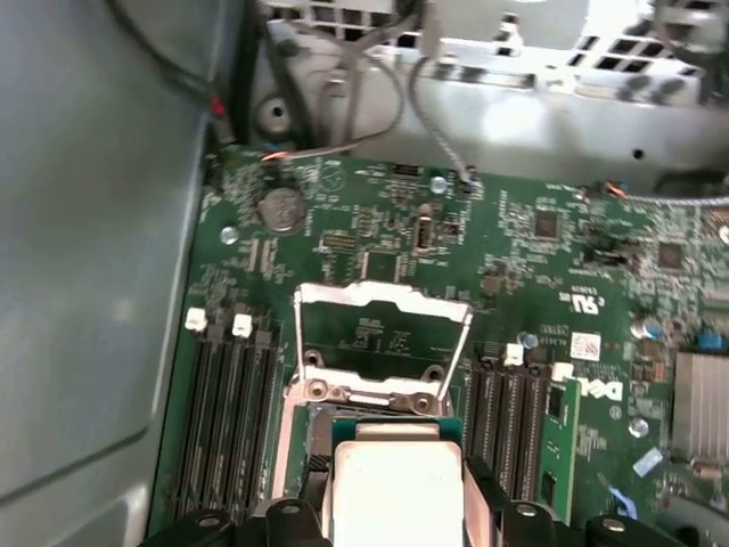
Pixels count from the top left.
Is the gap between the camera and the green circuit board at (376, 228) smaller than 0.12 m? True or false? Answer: false
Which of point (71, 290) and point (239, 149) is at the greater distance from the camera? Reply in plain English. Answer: Point (239, 149).
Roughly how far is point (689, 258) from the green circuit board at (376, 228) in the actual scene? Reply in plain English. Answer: I'd say 0.146 m.
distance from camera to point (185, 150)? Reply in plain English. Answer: It's about 0.198 m away.
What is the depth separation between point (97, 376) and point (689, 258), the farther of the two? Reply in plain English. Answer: That's about 0.055 m.
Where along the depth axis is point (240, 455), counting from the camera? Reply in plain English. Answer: About 0.199 m from the camera.
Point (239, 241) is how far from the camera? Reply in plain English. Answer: That's 0.211 m.
